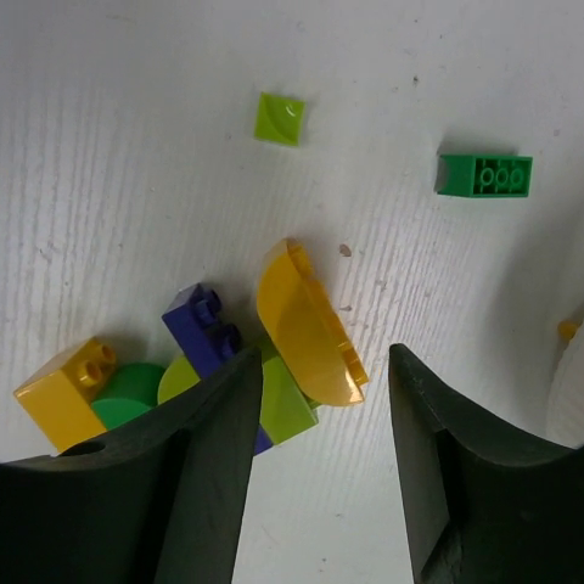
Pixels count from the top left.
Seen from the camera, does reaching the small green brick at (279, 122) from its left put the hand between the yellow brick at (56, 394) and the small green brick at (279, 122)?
yes
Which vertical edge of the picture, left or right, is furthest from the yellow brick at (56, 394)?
right
